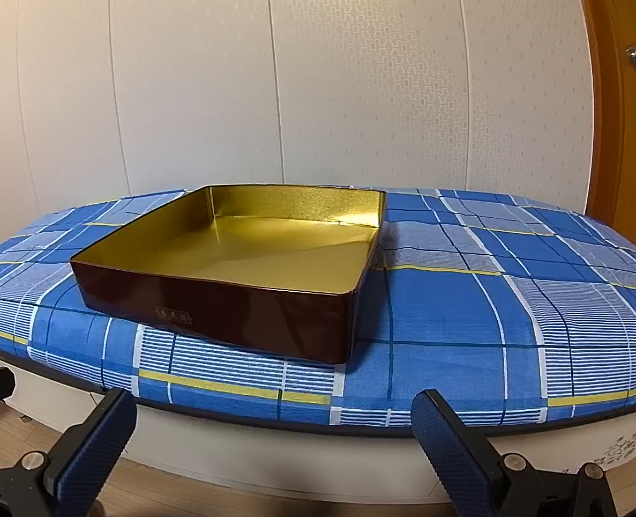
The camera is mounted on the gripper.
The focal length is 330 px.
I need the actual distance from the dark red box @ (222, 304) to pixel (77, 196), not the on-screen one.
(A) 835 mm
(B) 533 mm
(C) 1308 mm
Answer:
A
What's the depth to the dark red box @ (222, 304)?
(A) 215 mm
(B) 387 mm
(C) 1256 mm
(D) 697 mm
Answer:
A
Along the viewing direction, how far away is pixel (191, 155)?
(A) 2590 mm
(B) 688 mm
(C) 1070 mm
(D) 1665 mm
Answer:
B
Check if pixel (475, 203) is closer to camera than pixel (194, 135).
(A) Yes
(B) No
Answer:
A
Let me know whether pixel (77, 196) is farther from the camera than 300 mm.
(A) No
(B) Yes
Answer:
B
